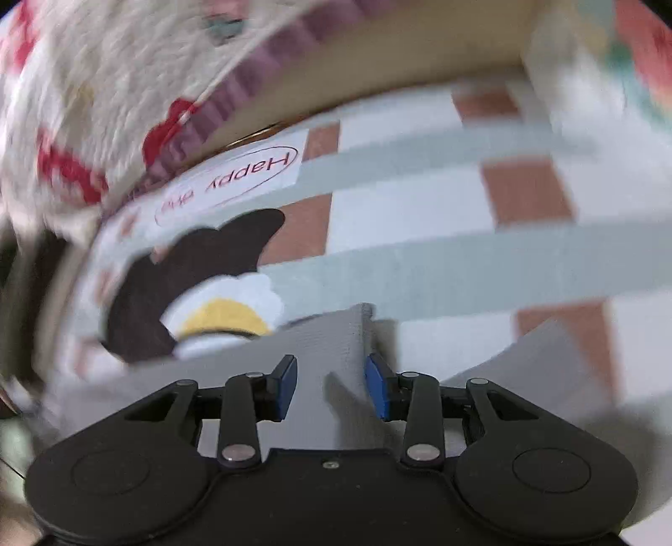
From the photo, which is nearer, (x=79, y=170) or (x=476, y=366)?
(x=476, y=366)

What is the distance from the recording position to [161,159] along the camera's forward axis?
0.455m

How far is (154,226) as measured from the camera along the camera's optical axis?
17.26 inches

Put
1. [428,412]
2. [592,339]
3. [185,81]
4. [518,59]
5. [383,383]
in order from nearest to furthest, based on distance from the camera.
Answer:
[428,412]
[383,383]
[592,339]
[518,59]
[185,81]

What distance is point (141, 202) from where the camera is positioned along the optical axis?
0.521m

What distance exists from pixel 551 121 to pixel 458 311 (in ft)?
0.749

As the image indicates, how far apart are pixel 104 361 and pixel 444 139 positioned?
19.55 inches

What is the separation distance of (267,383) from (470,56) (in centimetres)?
40.1

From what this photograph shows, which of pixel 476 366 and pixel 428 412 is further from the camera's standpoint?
pixel 476 366

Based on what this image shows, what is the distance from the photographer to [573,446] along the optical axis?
0.048m

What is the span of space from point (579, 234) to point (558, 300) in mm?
57

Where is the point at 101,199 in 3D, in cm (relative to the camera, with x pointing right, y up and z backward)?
(-51.6, 20.6, -54.4)

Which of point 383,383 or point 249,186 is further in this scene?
point 249,186

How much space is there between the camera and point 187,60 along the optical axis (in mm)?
295

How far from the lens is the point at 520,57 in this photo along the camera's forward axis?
0.809ft

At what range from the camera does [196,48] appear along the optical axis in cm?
28.1

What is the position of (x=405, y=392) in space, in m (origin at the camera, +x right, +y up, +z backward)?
(0.024, -0.032, -0.094)

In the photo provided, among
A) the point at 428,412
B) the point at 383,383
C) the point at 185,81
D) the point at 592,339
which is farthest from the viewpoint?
the point at 185,81

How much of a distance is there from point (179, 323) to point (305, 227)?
16.5 centimetres

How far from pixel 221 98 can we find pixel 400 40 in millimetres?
246

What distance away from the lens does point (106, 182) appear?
49.6 cm

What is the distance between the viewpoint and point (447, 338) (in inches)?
7.30

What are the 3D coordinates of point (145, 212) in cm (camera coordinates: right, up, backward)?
(-33.7, 14.4, -48.5)
